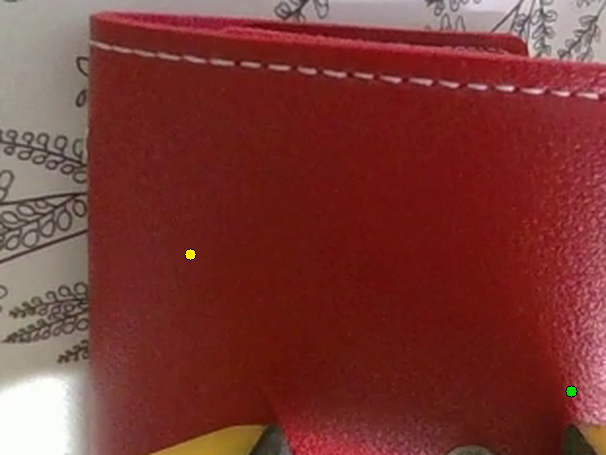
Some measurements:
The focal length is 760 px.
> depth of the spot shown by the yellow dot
9.2 centimeters.
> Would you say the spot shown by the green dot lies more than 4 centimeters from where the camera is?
Yes.
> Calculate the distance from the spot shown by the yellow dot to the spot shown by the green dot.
4.8 centimeters.
